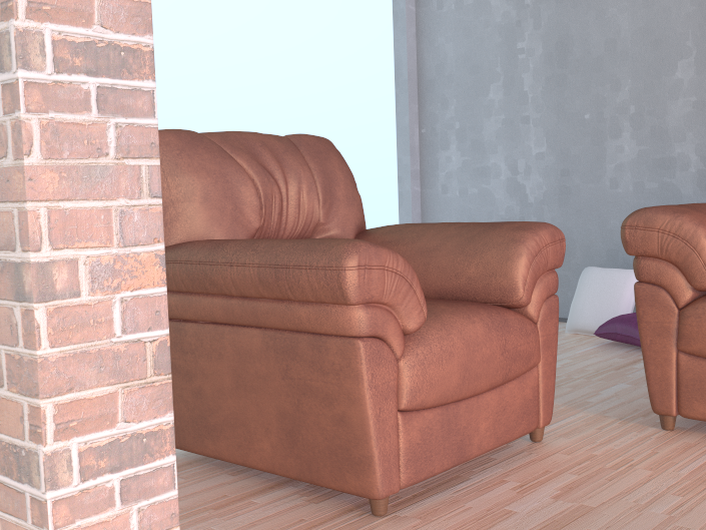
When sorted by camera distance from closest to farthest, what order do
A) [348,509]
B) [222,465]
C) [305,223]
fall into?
[348,509] < [222,465] < [305,223]

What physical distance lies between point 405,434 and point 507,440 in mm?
450

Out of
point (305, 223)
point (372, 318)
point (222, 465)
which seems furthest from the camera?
point (305, 223)

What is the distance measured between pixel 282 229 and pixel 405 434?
856 millimetres

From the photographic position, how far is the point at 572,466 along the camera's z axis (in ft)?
7.52

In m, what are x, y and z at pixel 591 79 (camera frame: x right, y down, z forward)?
(1.21, -0.94, 4.49)

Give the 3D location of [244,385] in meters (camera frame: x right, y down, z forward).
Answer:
(-0.26, 0.29, 2.15)

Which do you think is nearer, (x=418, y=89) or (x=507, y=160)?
(x=507, y=160)

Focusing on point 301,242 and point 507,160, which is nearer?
point 301,242

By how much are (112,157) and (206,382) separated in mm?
1158

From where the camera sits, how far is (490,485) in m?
2.17

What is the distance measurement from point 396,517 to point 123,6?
127cm

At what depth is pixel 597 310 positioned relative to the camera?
4.21 meters

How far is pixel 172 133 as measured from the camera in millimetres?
2459

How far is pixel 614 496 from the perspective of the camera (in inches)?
81.1

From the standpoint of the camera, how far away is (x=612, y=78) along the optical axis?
4.41 metres

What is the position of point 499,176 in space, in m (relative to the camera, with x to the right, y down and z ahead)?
(0.81, -0.49, 4.90)

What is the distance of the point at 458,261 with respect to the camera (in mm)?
2489

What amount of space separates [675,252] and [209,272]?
1.30 meters

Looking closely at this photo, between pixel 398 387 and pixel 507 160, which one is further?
pixel 507 160

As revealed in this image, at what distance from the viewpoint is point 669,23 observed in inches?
165

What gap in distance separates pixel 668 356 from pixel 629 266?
1.98m

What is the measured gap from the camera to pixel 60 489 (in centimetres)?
114
